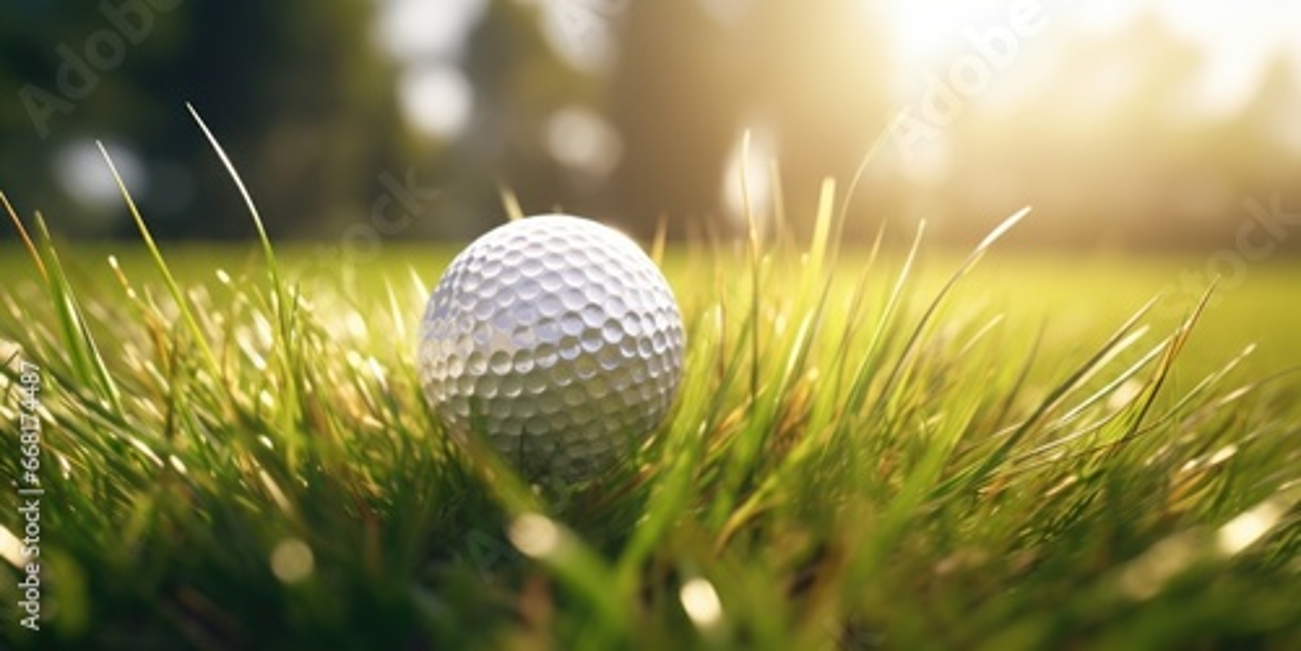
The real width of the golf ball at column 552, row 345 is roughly 4.2cm.
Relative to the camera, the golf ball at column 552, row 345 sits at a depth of 24.6cm.
